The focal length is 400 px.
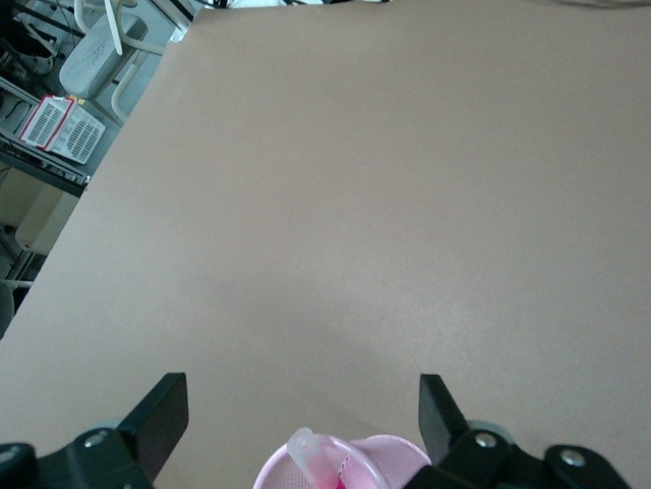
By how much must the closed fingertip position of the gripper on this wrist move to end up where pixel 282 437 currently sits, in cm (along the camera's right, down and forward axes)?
(-2.8, 9.4, 16.2)

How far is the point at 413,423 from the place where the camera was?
27.9cm

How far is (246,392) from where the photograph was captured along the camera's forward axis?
1.178 ft

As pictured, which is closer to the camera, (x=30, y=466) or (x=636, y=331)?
(x=30, y=466)

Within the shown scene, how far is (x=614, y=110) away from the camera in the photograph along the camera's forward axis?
0.28 meters

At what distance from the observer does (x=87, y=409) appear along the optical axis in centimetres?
46.1

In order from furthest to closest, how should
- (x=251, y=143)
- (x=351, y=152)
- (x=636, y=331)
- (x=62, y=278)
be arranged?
(x=62, y=278) → (x=251, y=143) → (x=351, y=152) → (x=636, y=331)

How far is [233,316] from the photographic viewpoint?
0.40 meters

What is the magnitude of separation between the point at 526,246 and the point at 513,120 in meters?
0.11

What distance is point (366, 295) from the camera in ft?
1.09

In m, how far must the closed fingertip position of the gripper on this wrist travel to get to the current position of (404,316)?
0.16

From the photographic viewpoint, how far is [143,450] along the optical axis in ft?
0.39

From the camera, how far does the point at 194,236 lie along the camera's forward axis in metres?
0.47

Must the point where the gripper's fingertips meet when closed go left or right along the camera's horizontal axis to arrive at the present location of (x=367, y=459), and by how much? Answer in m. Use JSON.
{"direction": "right", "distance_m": 0.029}

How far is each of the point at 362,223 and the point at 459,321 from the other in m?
0.12

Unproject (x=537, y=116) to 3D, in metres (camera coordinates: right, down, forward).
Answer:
(0.166, -0.105, 0.311)

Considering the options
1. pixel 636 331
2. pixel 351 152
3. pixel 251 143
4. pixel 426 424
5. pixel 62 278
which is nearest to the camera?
pixel 426 424

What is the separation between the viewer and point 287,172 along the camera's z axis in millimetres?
430

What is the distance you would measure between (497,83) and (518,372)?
240mm

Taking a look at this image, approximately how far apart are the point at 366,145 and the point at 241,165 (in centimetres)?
16.6

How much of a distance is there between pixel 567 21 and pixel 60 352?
2.240 feet

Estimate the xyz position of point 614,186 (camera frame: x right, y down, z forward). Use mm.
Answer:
(196, -42, 267)

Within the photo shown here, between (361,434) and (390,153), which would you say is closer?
(361,434)

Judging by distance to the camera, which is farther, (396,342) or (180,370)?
(180,370)

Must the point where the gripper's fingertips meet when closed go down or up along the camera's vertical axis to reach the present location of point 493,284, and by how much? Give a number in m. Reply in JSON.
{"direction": "up", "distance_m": 0.036}

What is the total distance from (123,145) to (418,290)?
565 mm

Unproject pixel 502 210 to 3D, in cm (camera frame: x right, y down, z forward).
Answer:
(13.3, -2.9, 30.0)
